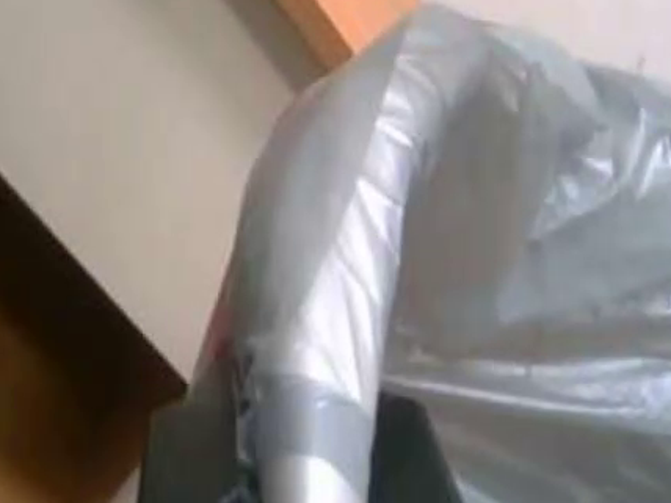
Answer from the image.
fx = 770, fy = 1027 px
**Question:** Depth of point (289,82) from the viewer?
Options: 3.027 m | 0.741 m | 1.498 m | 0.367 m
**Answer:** 0.367 m

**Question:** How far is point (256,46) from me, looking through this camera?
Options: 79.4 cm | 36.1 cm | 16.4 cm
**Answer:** 36.1 cm

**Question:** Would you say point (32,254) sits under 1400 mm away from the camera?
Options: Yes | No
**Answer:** Yes

